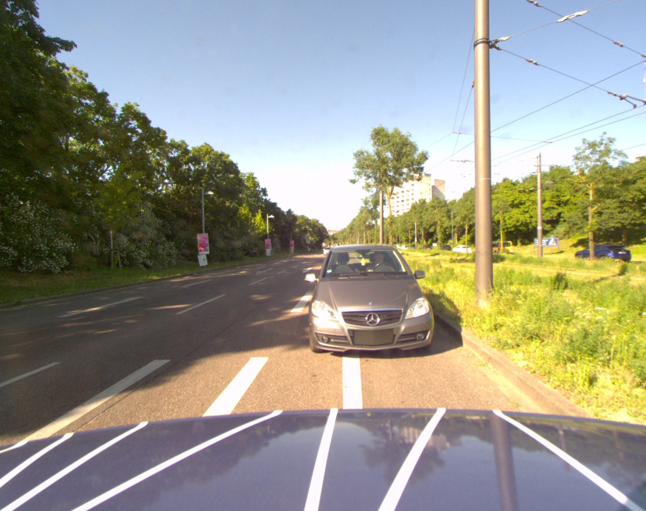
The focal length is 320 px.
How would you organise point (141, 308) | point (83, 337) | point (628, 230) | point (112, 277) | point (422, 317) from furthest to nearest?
point (628, 230) → point (112, 277) → point (141, 308) → point (83, 337) → point (422, 317)

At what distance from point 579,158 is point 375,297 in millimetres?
21610

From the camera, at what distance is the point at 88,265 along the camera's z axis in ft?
57.8

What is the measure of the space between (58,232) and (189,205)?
55.3 ft

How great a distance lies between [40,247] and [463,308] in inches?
699

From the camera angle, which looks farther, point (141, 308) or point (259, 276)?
point (259, 276)

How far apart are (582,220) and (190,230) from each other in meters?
41.8

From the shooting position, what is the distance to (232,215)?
2979 centimetres

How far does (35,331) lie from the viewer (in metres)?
7.42

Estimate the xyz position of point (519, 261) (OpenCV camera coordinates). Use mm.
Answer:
(12992, 374, 20425)

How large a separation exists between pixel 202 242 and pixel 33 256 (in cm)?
1106

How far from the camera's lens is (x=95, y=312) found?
956 centimetres

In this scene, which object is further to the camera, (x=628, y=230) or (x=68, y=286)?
(x=628, y=230)

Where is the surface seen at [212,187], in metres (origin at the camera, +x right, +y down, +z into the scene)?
(-11.64, -7.17, 33.76)

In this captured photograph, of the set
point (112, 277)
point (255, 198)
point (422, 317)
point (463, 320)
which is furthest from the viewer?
point (255, 198)

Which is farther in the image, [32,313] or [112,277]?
[112,277]

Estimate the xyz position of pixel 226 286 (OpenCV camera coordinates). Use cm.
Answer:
(-447, 140, 1492)

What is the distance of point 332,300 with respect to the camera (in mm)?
4539

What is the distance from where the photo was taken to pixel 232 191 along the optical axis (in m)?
29.7

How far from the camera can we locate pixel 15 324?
835 cm

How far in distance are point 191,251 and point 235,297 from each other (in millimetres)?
20055

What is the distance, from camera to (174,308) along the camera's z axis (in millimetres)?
9614

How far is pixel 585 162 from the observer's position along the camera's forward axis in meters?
18.4
